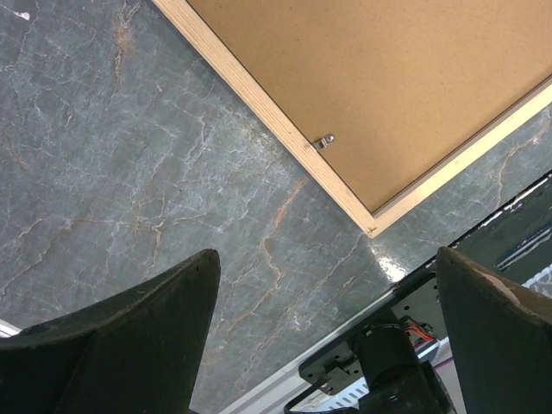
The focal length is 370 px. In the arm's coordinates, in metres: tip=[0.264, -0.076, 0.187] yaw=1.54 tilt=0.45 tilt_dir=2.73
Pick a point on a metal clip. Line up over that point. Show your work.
Metal clip: pixel (329, 138)
Where the gripper would land: (291, 141)
Gap right in the image ~ 0.031 m
Gap up in the image ~ -0.002 m
Image right, in the arm's axes = (cos(yaw), sin(yaw)) = (cos(1.54), sin(1.54)) = (0.031, 1.000)
Image up, in the arm's axes = (-sin(yaw), cos(yaw)) = (-1.000, 0.031)
Move = gap right * image right + gap up * image up = 0.031 * (0.031, 1.000) + (-0.002) * (-1.000, 0.031) = (0.003, 0.031) m
New position = tip + move = (0.264, -0.076) + (0.003, 0.031) = (0.267, -0.045) m
Length of the move = sqrt(0.003**2 + 0.031**2) = 0.031 m
Already lined up (within 0.02 m)? 0.031 >= 0.02, so no
